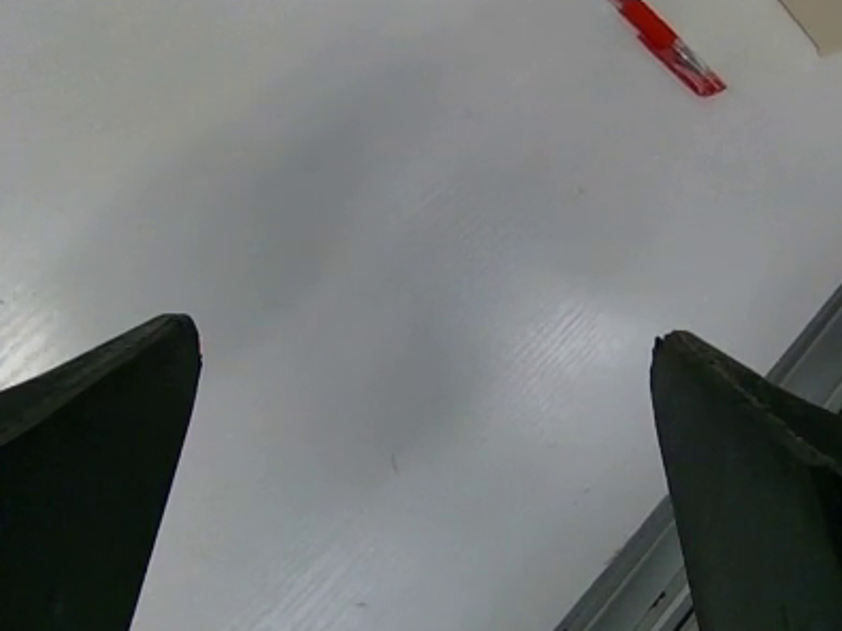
Measured from the fingertips, the red pen at 659,39 is 28.8 centimeters away.
